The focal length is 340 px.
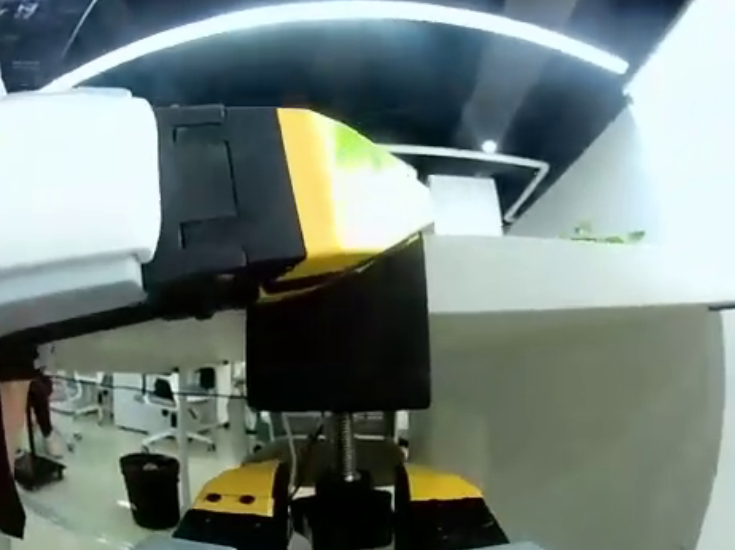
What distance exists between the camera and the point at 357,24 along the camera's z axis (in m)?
2.04

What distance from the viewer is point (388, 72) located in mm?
2527

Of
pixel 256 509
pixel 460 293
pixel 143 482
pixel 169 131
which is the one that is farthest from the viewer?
pixel 143 482

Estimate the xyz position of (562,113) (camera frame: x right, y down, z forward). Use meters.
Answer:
(1.988, -1.678, 2.730)

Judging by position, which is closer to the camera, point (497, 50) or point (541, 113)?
point (497, 50)

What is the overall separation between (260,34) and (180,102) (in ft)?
3.44

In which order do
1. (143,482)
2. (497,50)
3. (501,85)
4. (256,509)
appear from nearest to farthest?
1. (256,509)
2. (143,482)
3. (497,50)
4. (501,85)

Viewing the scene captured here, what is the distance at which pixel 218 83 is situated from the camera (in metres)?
2.41

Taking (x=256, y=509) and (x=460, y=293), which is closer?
(x=256, y=509)

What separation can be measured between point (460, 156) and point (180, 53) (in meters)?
2.82

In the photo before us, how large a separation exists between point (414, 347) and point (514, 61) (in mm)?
3117

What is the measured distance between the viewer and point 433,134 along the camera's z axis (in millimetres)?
3287

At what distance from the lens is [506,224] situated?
4.49 metres

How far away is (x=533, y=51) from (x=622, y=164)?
1188 mm

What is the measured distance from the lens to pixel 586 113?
260.0cm

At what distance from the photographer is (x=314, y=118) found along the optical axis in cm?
5.1

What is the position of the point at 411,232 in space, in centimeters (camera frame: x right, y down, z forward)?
(0.9, -0.9, 7.2)

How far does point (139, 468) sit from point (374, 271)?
147.1cm

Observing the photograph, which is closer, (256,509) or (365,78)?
(256,509)

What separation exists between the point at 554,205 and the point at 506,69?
1.68m

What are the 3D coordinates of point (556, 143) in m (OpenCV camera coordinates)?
(2.138, -1.522, 3.188)

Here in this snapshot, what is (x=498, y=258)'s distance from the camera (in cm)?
9.5

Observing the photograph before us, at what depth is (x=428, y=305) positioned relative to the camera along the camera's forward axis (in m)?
0.09
